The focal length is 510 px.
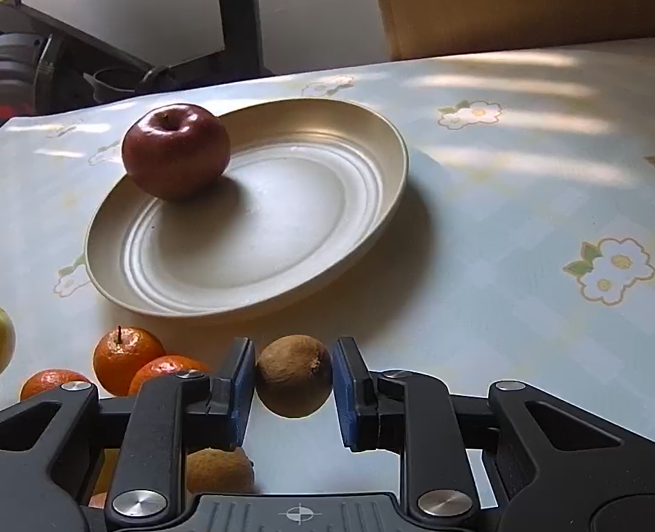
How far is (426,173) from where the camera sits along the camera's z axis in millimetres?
305

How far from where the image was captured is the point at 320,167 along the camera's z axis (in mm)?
322

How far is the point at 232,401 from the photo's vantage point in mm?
105

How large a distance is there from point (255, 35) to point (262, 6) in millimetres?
284

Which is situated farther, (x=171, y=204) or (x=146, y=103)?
(x=146, y=103)

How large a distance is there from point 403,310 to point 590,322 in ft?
0.28

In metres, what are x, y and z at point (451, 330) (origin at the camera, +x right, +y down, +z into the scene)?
(0.054, 0.029, 0.222)

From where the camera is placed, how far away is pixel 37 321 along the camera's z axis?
11.41 inches

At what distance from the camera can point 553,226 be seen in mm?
250

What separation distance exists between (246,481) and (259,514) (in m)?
0.14

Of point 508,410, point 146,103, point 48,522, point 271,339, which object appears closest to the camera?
point 48,522

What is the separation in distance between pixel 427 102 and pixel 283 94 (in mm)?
135

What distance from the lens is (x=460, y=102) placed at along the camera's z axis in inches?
14.01

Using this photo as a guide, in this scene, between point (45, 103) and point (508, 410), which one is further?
point (45, 103)

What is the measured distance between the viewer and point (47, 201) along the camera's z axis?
40.0 cm

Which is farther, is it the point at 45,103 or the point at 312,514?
the point at 45,103

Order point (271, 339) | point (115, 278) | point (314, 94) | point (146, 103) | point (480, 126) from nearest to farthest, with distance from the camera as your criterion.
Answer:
point (271, 339), point (115, 278), point (480, 126), point (314, 94), point (146, 103)

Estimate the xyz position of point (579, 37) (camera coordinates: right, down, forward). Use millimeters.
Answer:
(243, -211, 417)

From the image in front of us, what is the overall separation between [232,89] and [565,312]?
0.38m

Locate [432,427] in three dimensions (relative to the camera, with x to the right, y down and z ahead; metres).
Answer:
(0.018, 0.027, 0.083)

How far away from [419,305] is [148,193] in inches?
7.43

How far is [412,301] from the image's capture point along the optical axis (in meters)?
0.24

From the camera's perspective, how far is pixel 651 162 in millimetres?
263
